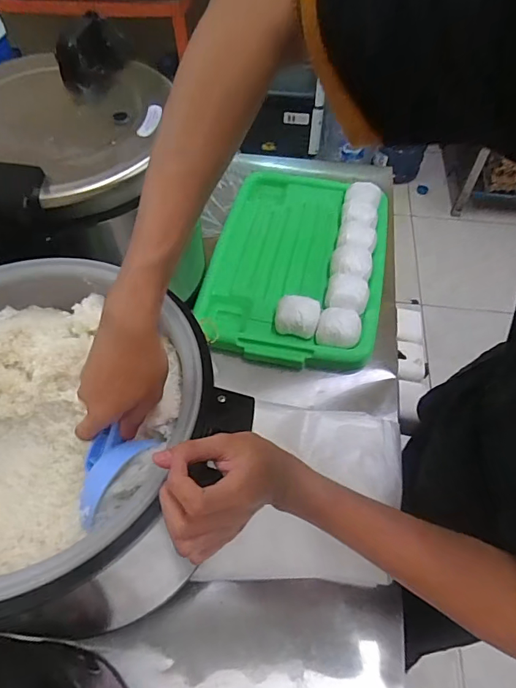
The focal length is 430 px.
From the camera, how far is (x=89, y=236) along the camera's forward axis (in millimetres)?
592

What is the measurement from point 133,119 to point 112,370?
0.44 m

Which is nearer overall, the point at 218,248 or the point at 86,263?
the point at 86,263

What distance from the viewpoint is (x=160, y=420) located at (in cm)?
41.5

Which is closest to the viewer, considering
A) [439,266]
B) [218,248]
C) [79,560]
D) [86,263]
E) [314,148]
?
[79,560]

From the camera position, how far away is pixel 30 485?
47.4cm

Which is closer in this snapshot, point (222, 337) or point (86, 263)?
point (86, 263)

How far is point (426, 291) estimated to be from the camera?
74.25 inches

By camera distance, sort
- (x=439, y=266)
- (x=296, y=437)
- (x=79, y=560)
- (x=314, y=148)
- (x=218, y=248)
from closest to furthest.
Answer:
1. (x=79, y=560)
2. (x=296, y=437)
3. (x=218, y=248)
4. (x=439, y=266)
5. (x=314, y=148)

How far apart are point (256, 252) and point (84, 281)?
0.49 m

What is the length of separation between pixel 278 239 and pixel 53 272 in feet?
1.81

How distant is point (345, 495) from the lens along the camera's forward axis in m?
0.37

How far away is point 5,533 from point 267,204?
0.80 meters

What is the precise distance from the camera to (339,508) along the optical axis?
0.37 metres

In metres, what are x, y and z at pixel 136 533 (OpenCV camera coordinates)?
(-0.099, 0.154, 0.352)

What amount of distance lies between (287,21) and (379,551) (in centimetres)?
38.4

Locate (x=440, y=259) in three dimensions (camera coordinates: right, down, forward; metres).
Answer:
(0.808, -0.373, 1.922)

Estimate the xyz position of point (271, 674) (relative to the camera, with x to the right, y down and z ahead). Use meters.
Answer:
(0.017, 0.419, 0.550)

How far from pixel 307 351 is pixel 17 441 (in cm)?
48.2

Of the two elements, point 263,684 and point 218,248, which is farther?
point 218,248

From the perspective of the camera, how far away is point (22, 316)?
49.4 centimetres

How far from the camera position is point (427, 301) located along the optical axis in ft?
6.11

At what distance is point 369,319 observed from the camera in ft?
2.73
